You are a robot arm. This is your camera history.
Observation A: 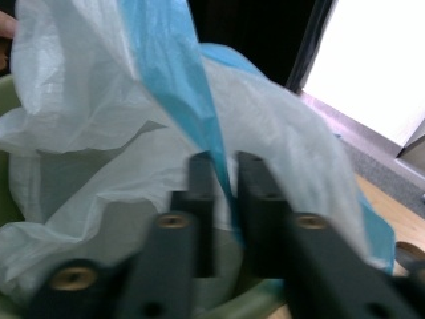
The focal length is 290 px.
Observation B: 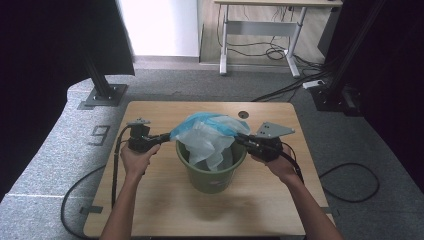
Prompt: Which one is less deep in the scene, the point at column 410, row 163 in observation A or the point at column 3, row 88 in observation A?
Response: The point at column 3, row 88 in observation A

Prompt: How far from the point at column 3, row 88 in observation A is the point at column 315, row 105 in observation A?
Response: 1.94 m

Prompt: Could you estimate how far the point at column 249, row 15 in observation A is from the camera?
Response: 1.48 m

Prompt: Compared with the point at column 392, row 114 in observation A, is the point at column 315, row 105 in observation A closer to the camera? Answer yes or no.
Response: No

